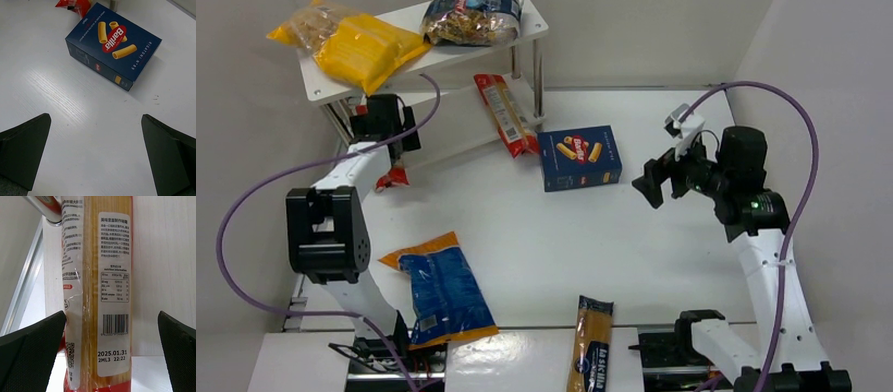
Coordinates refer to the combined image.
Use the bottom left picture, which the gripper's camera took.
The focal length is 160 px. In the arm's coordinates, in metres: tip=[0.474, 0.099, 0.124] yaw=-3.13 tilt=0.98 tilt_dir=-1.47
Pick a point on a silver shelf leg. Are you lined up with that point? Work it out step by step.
Silver shelf leg: at (47, 210)
Where the gripper would land if lowered straight down: (110, 313)
Offset right in the image ~ -0.073 m
Offset up in the image ~ 0.112 m
Image right, in the arm's axes = (cos(yaw), sin(yaw)) = (cos(-3.13), sin(-3.13)) = (-1.000, -0.012)
Image up, in the arm's axes = (-sin(yaw), cos(yaw)) = (0.012, -1.000)
Move = offset right * image right + offset up * image up = -0.073 * (-1.000, -0.012) + 0.112 * (0.012, -1.000) = (0.074, -0.111) m
Target = tip + move = (0.474, 0.099) + (0.074, -0.111) = (0.548, -0.012) m
Distance to move = sqrt(0.074**2 + (-0.111)**2) = 0.133 m
Lined up (within 0.02 m)? 0.133 >= 0.02, so no
